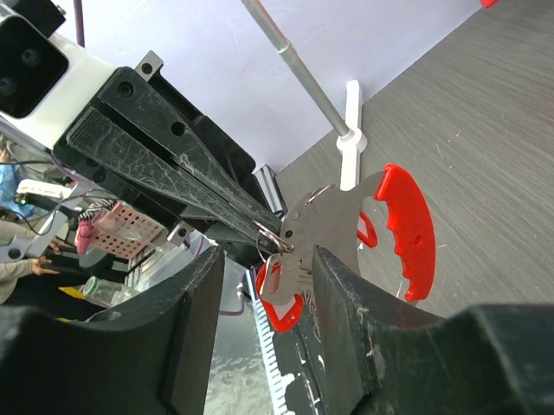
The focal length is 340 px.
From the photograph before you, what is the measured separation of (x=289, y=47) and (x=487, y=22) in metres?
0.413

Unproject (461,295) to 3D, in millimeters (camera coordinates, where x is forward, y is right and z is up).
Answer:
(427, 240, -106)

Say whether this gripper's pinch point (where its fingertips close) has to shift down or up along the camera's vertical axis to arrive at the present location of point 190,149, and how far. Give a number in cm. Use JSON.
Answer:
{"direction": "up", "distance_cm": 5.0}

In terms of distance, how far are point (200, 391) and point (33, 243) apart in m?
0.841

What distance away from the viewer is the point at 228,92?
74.9cm

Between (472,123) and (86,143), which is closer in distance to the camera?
(86,143)

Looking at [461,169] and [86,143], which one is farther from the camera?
[461,169]

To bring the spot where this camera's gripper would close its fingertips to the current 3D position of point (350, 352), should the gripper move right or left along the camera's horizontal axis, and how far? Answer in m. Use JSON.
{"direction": "right", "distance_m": 0.020}

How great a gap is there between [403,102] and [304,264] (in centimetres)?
62.2

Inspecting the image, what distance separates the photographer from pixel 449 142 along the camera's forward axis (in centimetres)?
55.9

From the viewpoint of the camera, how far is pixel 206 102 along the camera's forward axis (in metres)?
0.755

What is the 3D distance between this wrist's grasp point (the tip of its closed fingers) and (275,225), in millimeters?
18

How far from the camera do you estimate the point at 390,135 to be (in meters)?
0.654

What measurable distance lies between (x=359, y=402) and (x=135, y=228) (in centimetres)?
101.4

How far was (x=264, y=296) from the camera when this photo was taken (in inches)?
6.36

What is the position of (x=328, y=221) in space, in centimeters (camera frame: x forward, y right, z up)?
(16.4, 2.7, -0.5)

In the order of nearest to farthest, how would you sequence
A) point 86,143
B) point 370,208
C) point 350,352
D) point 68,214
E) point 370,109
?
point 350,352
point 86,143
point 370,208
point 370,109
point 68,214

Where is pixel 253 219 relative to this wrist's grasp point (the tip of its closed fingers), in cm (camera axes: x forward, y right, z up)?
(1.6, -0.7, 1.4)

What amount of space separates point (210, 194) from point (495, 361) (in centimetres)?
14.7

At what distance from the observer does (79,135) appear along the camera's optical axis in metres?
0.166

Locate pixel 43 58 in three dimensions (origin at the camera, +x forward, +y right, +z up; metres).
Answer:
(0.166, -0.113, 0.076)

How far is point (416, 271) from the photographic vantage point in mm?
192

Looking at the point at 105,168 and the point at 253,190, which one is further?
the point at 253,190

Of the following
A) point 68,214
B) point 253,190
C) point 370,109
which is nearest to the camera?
point 253,190

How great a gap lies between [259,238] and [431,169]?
48.1cm

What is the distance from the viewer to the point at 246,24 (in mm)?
669

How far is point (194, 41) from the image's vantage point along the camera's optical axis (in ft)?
2.205
